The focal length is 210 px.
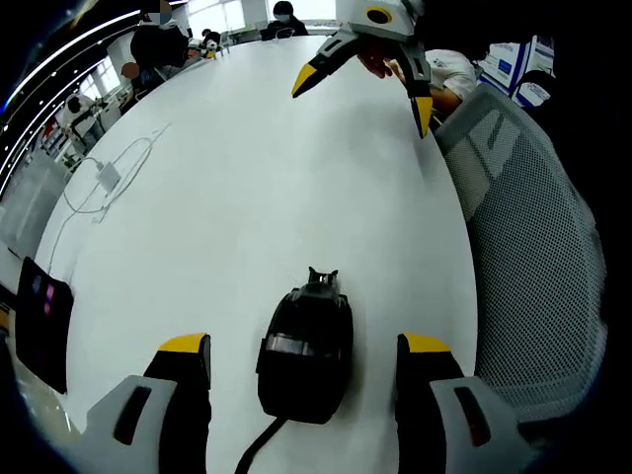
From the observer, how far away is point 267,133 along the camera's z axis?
0.30 meters

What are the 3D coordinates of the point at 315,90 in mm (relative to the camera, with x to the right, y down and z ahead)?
(10, -339, 385)

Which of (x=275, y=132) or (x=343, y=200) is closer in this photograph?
(x=343, y=200)

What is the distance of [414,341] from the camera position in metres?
0.09

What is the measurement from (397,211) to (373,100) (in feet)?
0.98

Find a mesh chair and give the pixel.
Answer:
(538, 238)

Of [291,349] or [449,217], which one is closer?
[291,349]

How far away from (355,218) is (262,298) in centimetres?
12.5

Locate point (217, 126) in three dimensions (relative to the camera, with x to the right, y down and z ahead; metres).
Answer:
(-0.180, -0.219, 0.332)

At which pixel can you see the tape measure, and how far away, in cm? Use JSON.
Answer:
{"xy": [307, 348], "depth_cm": 8.9}

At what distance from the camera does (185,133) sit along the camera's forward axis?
33.8cm

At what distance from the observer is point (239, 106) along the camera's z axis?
0.37m

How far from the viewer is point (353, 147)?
0.904 ft

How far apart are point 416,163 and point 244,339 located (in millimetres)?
304

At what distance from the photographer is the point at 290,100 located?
0.36 meters

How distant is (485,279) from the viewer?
0.598ft

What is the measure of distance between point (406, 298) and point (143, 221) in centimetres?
35.1

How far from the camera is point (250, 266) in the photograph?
199mm
